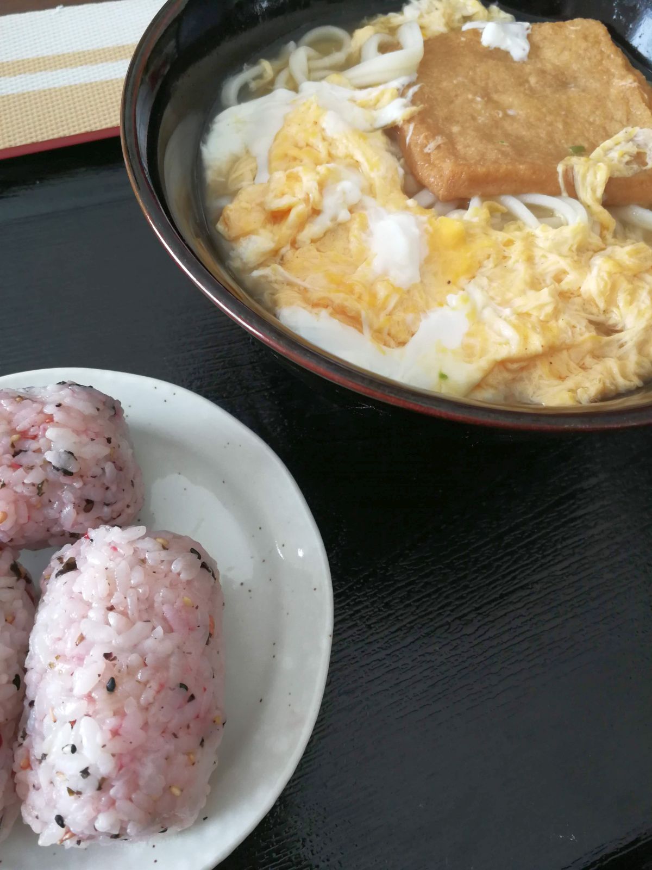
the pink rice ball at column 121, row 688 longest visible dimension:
6.3 centimeters
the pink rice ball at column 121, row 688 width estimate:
3.9 centimeters
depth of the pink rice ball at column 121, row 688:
17.4 centimeters
